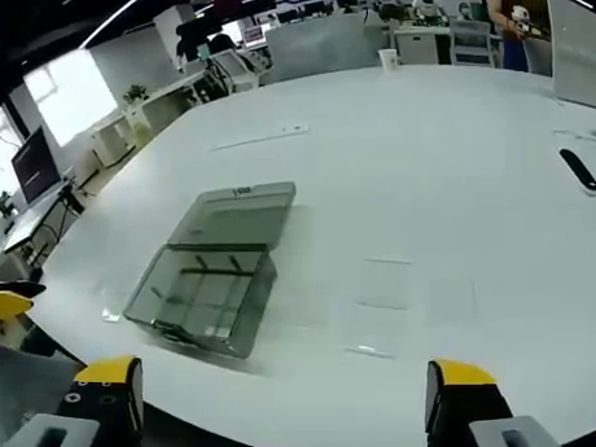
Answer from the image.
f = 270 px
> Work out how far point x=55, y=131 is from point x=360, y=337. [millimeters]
5168 mm
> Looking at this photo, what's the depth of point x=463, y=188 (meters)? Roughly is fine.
0.34 m
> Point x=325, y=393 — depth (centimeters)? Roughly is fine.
20 cm
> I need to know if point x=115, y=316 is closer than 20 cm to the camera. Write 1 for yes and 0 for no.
0
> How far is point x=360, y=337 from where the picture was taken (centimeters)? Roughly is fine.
23 cm
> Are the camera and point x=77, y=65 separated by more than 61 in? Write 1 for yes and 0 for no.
1
